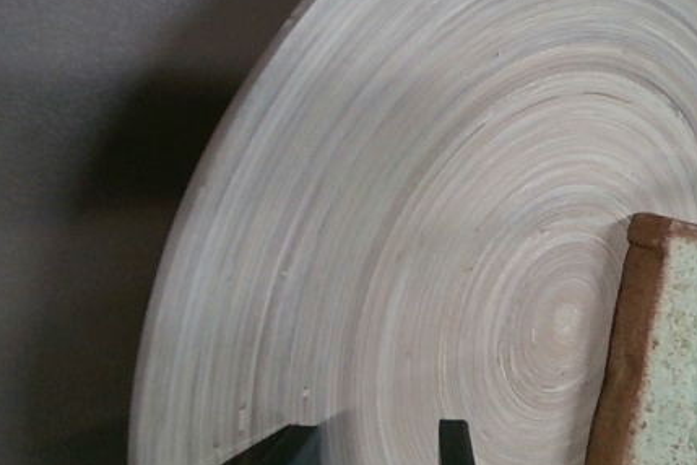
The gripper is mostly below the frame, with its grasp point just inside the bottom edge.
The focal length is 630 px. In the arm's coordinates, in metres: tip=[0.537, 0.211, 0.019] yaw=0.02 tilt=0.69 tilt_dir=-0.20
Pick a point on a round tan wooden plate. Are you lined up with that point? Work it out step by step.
Round tan wooden plate: at (579, 39)
Spot straight below the gripper: (364, 450)
Error right in the image ≈ 0.079 m
Error up in the image ≈ 0.105 m
Image right, in the arm's axes = (cos(yaw), sin(yaw)) = (cos(0.02), sin(0.02)) = (1.000, 0.020)
Image up, in the arm's axes = (-sin(yaw), cos(yaw)) = (-0.020, 1.000)
Move = error right × image right + error up × image up = 0.079 × (1.000, 0.020) + 0.105 × (-0.020, 1.000) = (0.077, 0.107) m
New position = tip + move = (0.537, 0.211) + (0.077, 0.107) = (0.614, 0.318) m
Distance to move = √(0.077² + 0.107²) = 0.132 m
Lined up (within 0.02 m)? 0.132 ≥ 0.02, so no
